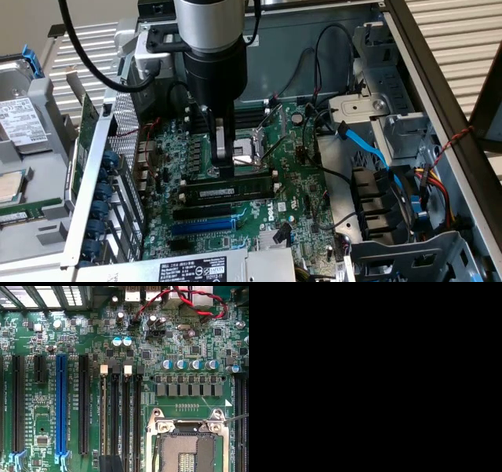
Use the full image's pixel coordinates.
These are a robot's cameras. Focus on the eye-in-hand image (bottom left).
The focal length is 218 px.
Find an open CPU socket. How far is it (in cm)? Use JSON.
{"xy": [186, 453], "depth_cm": 19.9}
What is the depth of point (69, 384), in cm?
20.4
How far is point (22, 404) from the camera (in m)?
0.203
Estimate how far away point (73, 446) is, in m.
0.204
